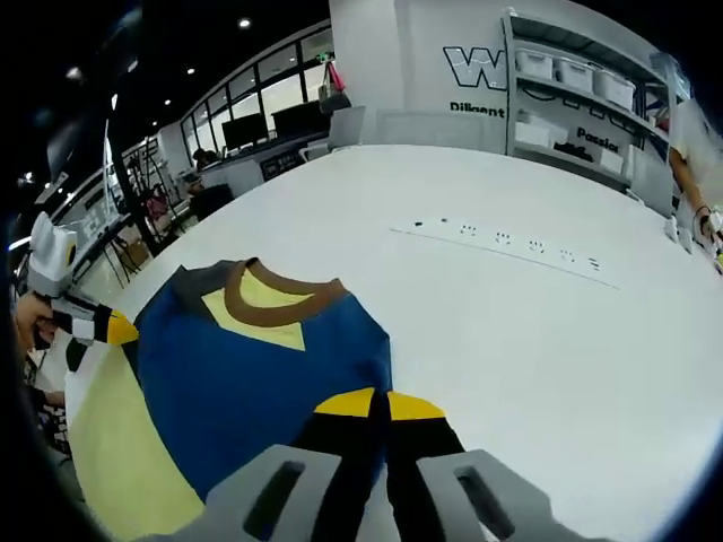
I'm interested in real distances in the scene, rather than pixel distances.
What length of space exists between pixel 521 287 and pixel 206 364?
27.5 centimetres

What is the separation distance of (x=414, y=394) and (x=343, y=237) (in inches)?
7.77

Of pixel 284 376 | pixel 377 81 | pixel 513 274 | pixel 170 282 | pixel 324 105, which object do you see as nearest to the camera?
pixel 284 376

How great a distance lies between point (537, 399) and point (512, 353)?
0.124ft

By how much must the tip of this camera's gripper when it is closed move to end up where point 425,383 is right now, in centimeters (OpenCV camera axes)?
(1.9, 0.6, 0.6)

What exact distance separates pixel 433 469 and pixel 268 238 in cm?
31.9

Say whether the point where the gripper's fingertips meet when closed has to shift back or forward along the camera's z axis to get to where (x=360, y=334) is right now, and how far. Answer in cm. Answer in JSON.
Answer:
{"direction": "forward", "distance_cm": 3.5}

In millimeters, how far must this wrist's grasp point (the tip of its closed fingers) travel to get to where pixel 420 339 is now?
41

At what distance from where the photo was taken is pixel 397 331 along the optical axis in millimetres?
167

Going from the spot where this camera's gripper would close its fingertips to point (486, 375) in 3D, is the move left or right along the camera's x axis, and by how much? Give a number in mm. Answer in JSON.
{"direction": "right", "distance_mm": 59}

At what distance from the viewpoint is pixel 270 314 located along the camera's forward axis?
0.608 ft

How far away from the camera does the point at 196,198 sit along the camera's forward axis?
1856 mm

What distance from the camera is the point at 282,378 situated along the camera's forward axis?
139mm

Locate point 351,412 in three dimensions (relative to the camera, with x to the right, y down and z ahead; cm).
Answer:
(-0.9, 5.1, 8.3)

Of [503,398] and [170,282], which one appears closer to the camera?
[503,398]

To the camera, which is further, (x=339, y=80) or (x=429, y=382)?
(x=339, y=80)

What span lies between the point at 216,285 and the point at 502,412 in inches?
11.34

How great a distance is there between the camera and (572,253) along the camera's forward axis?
0.697 ft

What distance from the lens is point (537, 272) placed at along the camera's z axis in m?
0.196

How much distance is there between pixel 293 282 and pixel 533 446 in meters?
0.231

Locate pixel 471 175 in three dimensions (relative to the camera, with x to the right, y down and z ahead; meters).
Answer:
(0.201, -0.223, 0.431)

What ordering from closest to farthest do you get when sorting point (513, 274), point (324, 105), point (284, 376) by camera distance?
point (284, 376) → point (513, 274) → point (324, 105)

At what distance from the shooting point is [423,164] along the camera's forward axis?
51.6 centimetres

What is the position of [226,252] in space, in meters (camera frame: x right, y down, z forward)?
(-0.212, -0.044, 0.292)

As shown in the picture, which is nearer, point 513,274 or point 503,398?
point 503,398

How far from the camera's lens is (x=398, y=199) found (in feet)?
1.145

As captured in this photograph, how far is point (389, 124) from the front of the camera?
800mm
